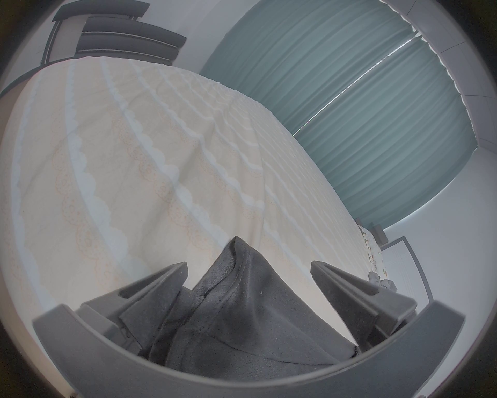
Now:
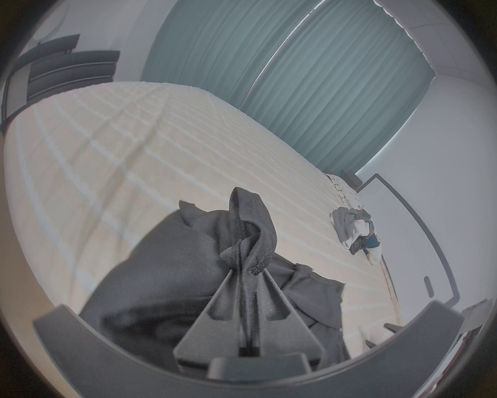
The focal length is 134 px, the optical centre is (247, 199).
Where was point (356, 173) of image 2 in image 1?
[384, 230]
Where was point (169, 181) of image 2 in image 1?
[295, 282]
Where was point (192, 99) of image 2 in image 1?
[265, 123]
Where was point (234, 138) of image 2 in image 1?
[311, 191]
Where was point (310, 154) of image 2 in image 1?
[347, 201]
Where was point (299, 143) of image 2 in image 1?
[340, 187]
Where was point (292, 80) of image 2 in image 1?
[352, 123]
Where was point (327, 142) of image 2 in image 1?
[366, 193]
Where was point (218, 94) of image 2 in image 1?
[275, 115]
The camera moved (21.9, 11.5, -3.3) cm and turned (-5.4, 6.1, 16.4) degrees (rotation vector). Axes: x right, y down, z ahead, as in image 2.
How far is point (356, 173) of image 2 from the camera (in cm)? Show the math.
Match in image 1: (384, 230)
Lens distortion: too large to triangulate
Estimated depth ≈ 149.7 cm
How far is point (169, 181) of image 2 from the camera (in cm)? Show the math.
Match in image 1: (295, 282)
Lens distortion: too large to triangulate
Estimated depth ≈ 21.9 cm
